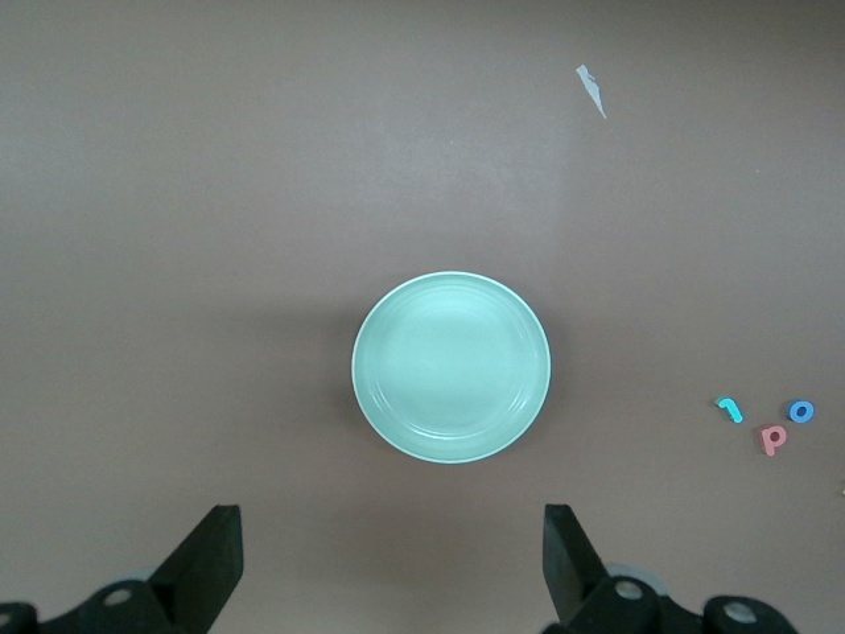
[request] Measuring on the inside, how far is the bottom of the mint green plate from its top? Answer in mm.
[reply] 19 millimetres
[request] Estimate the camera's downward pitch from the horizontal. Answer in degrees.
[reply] 80 deg
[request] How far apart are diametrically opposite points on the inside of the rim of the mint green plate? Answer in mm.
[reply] 185 millimetres
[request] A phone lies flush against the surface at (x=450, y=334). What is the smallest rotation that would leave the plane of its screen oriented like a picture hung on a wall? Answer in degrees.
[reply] 89 deg
